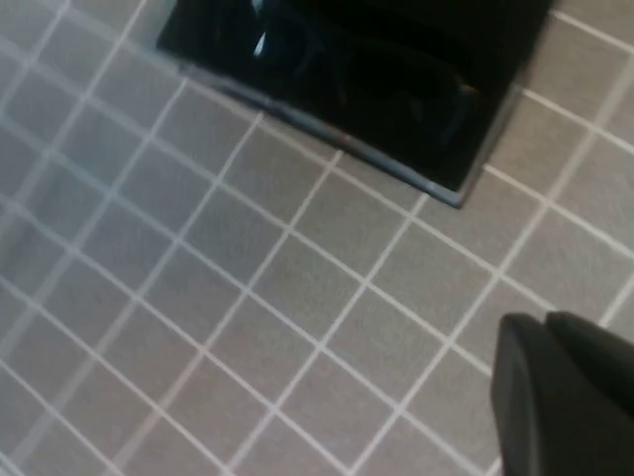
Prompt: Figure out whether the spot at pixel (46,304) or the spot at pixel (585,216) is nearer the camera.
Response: That's the spot at pixel (585,216).

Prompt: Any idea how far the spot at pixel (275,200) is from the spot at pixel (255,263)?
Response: About 3.4 cm.

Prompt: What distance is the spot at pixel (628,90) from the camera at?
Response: It's about 27.6 cm away.

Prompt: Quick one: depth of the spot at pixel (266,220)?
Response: Its depth is about 31.0 cm.

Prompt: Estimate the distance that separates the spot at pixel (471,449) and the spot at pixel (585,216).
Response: About 11.9 cm, straight-line.

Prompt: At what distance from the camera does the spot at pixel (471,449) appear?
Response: About 27.7 cm from the camera.

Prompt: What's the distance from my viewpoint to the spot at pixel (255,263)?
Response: The spot at pixel (255,263) sits about 30.9 cm away.

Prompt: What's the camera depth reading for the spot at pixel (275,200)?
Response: 31.0 cm from the camera.

